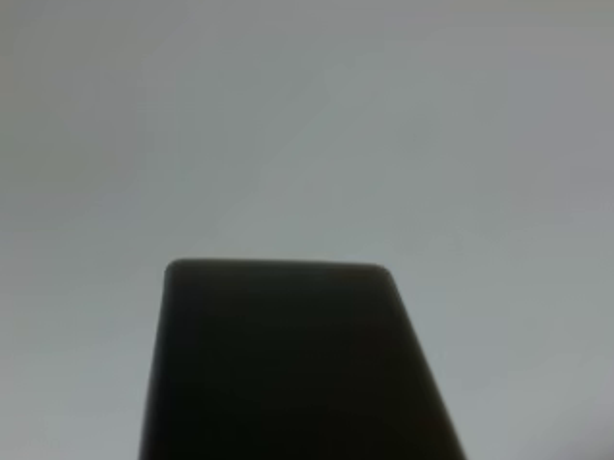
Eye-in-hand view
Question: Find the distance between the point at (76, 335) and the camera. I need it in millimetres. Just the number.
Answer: 259

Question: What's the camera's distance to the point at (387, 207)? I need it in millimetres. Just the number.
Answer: 274

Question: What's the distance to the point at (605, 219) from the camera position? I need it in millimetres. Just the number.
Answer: 287

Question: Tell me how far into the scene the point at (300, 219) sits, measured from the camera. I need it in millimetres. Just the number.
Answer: 269

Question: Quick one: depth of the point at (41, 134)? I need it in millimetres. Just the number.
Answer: 251

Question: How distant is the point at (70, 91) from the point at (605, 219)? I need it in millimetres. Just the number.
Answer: 131

